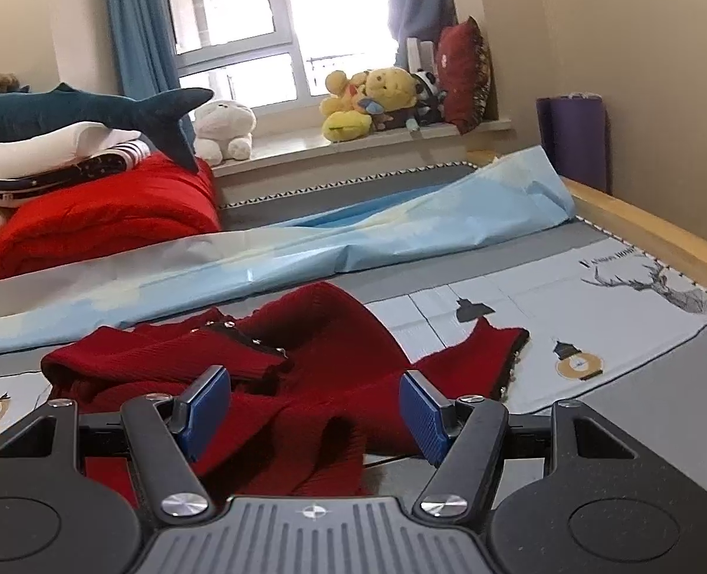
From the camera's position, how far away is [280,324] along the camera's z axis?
54.8 centimetres

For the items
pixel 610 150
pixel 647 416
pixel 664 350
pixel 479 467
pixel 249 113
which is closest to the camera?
pixel 479 467

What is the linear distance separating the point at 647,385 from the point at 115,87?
209.9 centimetres

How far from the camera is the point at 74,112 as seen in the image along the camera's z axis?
0.911 metres

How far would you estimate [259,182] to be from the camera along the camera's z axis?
1.370m

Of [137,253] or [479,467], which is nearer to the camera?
[479,467]

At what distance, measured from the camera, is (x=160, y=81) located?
170.7 centimetres

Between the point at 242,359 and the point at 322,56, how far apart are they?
199.5 cm

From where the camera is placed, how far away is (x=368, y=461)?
0.401 meters

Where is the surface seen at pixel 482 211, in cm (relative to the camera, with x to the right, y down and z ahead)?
(26.6, -15.3, 86.7)

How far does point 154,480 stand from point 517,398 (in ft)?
1.456

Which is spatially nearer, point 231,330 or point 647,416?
point 647,416

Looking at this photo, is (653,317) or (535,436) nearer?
(535,436)

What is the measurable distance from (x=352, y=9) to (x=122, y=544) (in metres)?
2.368

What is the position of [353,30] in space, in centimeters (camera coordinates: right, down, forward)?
(2.0, -130.5, 198.0)

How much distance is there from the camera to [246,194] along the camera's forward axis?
4.509 feet

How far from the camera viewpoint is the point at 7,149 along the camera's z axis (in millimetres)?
828

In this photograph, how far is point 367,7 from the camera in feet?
6.291

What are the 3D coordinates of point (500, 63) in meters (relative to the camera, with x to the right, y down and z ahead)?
(0.509, -0.745, 1.290)

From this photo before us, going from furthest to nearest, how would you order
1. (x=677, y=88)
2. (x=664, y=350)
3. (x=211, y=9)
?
(x=211, y=9) → (x=677, y=88) → (x=664, y=350)

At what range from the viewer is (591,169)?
1.169m

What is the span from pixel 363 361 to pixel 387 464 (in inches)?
5.61

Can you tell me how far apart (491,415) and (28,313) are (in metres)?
1.020
